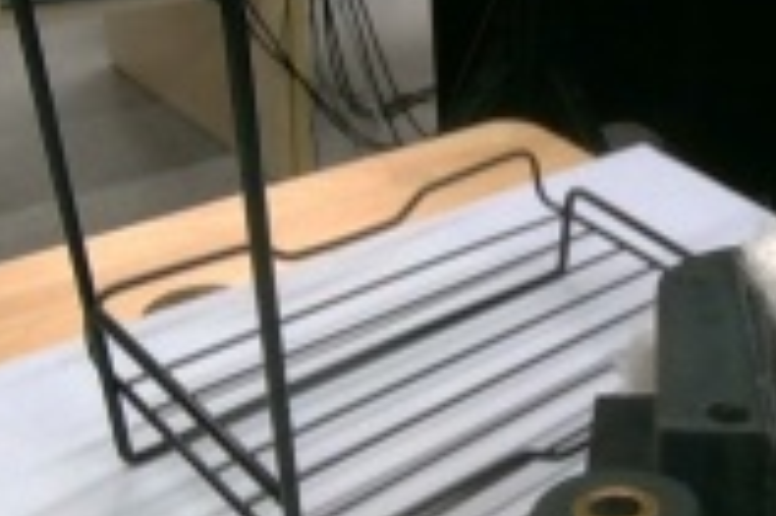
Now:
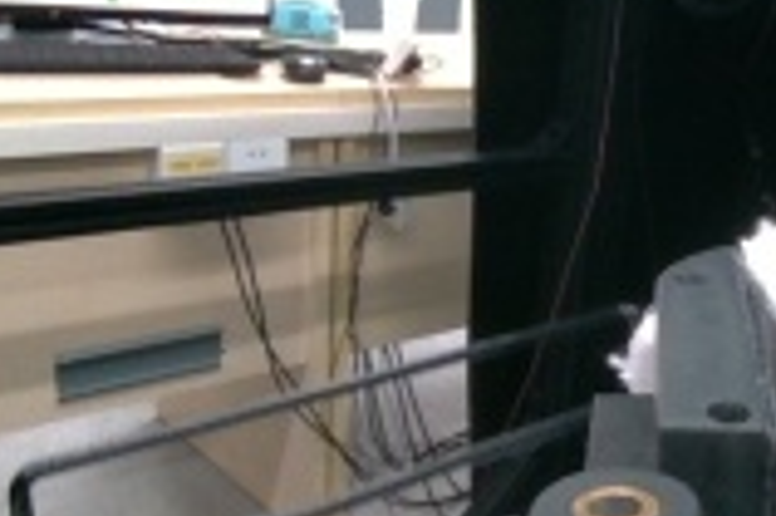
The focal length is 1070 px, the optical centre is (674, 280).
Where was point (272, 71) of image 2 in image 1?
out of view
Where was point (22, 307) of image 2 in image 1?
out of view
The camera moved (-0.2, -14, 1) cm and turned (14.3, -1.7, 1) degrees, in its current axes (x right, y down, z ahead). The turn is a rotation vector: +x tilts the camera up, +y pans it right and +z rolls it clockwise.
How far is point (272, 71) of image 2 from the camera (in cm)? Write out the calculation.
In image 1: out of view, so can't triangulate
Estimated depth ≈ 154.6 cm
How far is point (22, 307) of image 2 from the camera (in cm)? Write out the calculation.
In image 1: out of view, so can't triangulate
Estimated depth ≈ 129.0 cm
